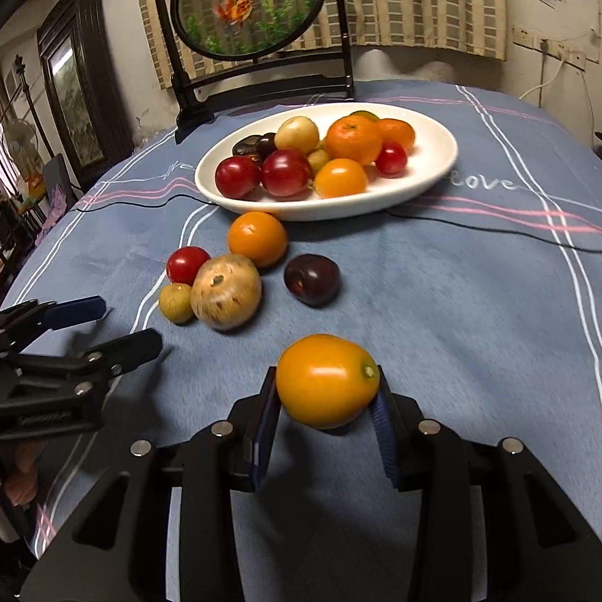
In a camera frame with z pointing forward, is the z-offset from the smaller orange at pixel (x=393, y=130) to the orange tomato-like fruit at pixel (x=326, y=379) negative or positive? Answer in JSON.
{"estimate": "negative"}
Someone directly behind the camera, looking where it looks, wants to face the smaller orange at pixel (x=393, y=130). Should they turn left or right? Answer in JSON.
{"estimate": "right"}
